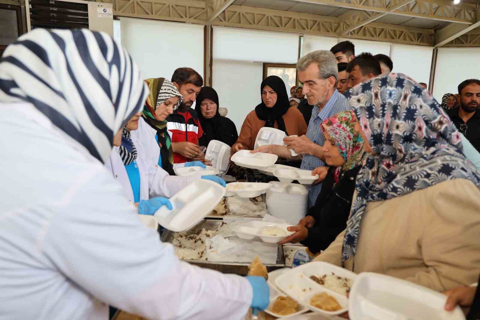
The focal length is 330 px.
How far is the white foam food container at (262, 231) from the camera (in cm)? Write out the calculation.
Edge pixels: (233, 227), (290, 234)
True span: about 26.5 cm
Span in the image = sqrt((290 - 233)^2 + (234 - 227)^2) = 57 px
Depth = focal length * true span / span in the image = 330 * 26.5 / 57 = 153.4 cm
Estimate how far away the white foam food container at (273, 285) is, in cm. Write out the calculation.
Edge pixels: (278, 269), (274, 298)
True span: about 10.9 cm
Span in the image = sqrt((278 - 274)^2 + (298 - 269)^2) = 29 px
Depth = focal length * true span / span in the image = 330 * 10.9 / 29 = 124.0 cm
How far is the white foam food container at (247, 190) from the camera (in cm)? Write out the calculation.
Edge pixels: (225, 187), (268, 188)
True span: about 25.7 cm
Span in the image = sqrt((268 - 225)^2 + (188 - 187)^2) = 43 px
Depth = focal length * true span / span in the image = 330 * 25.7 / 43 = 197.2 cm
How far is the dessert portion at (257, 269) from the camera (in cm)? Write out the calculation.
Edge pixels: (257, 256), (257, 276)
True span: about 6.6 cm
Span in the image = 276 - 256 = 20 px
Depth = focal length * true span / span in the image = 330 * 6.6 / 20 = 108.9 cm
